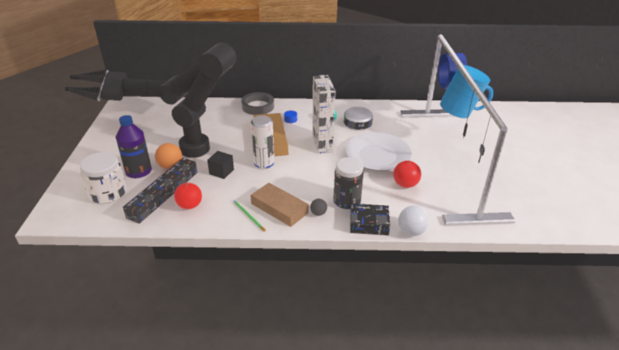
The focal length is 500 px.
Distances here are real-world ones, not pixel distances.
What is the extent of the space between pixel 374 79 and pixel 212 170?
629 mm

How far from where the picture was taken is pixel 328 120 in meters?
1.28

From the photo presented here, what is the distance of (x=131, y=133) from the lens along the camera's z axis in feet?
3.90

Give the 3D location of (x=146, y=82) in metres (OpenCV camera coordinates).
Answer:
(-0.457, -0.259, 1.394)

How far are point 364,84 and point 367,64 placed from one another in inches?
2.67

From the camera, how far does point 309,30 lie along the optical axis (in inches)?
58.45

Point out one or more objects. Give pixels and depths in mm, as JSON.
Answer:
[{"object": "can", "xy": [263, 141], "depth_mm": 1230}, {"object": "box", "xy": [279, 204], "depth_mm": 1132}, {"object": "ball", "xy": [413, 220], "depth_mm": 1052}, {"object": "jar", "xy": [103, 177], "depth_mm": 1129}]

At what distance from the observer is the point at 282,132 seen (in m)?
1.38

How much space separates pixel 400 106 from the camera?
5.082 ft

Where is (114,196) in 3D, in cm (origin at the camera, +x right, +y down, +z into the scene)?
(-45.7, 5.1, 116.9)

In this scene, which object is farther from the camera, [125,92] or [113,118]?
[113,118]

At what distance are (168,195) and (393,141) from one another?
613mm

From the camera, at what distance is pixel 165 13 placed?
2563mm

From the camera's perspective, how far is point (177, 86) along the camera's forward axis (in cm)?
134.1

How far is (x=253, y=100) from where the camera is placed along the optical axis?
156.9cm

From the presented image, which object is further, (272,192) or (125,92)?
(125,92)

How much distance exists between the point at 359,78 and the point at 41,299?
147.4 centimetres

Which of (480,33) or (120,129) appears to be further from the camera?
(480,33)
